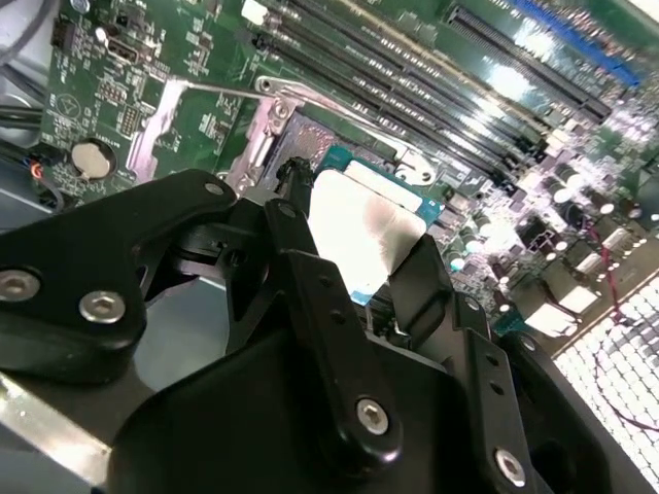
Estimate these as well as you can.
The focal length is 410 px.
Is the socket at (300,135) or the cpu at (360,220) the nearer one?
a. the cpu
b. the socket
a.
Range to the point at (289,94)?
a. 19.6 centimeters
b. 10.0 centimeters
a.
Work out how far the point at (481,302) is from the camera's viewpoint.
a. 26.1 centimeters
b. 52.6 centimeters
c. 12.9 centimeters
a.
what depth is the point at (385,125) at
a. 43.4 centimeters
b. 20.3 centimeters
b.
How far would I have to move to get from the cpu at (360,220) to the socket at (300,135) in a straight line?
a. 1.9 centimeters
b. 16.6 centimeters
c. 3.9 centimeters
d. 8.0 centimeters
d.
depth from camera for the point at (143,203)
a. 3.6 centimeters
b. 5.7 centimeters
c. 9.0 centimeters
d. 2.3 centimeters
c.
